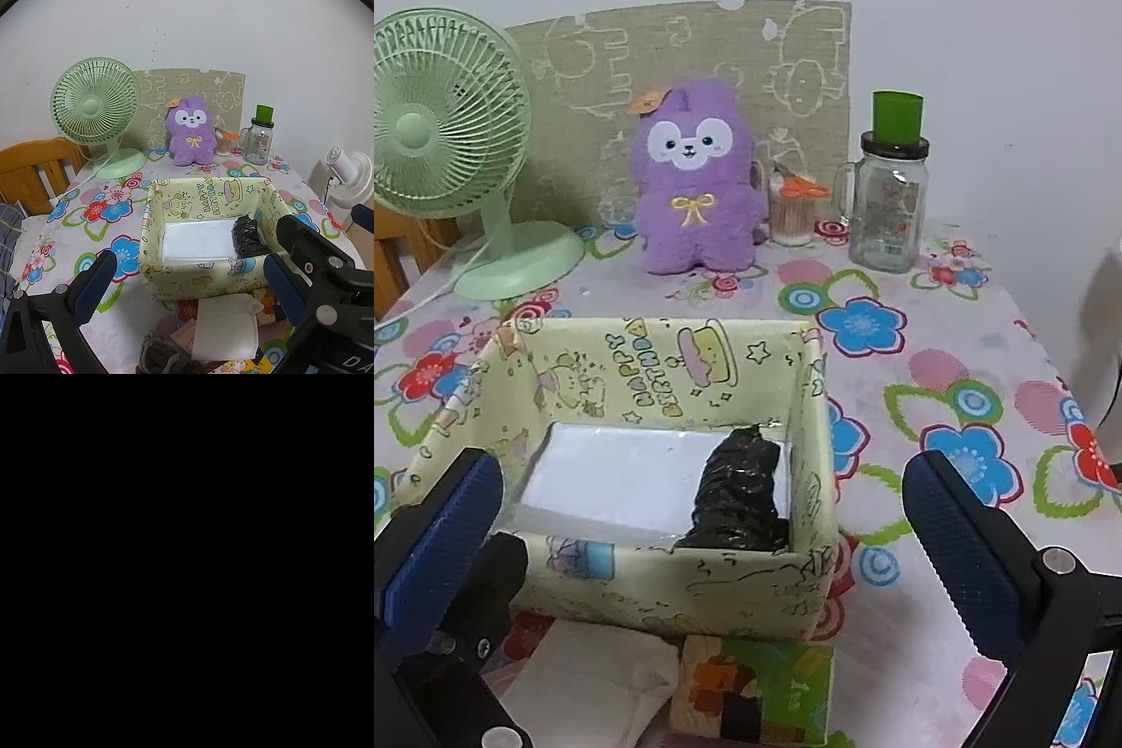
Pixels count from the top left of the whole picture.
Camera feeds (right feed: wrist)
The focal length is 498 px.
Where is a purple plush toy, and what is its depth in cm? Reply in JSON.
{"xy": [693, 177], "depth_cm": 49.5}
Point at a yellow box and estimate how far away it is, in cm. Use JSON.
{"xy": [672, 591], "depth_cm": 17.7}
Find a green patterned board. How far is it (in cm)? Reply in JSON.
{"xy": [705, 60], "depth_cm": 52.9}
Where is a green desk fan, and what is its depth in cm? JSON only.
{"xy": [438, 140], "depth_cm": 37.9}
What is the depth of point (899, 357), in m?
0.39
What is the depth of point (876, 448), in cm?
31.6
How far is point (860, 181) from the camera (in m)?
0.47
